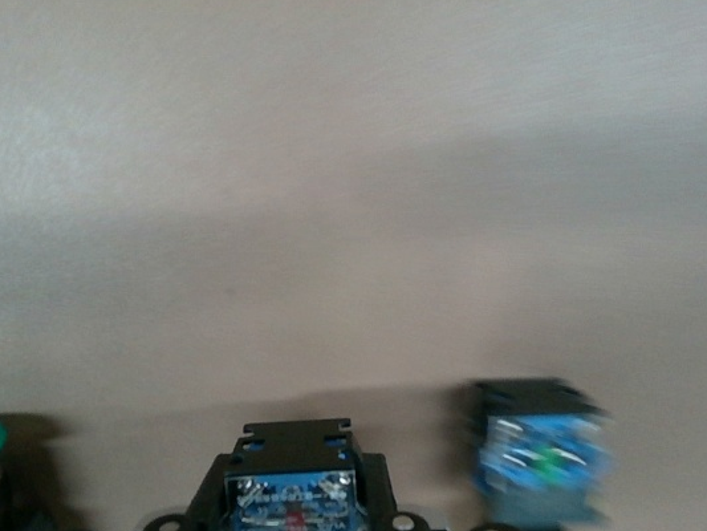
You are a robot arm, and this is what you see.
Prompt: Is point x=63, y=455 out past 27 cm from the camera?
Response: Nope

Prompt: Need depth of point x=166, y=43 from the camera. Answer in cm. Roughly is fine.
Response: 15 cm

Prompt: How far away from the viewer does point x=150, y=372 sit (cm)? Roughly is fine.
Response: 17 cm

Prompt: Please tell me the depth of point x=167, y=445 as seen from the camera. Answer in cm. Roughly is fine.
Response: 18 cm

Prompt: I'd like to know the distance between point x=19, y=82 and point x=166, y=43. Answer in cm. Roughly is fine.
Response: 5 cm

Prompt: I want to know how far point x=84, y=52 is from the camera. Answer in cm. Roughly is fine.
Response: 15 cm

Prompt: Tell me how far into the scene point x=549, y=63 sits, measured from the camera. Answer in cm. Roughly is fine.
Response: 16 cm

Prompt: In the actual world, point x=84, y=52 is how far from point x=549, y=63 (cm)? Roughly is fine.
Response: 14 cm

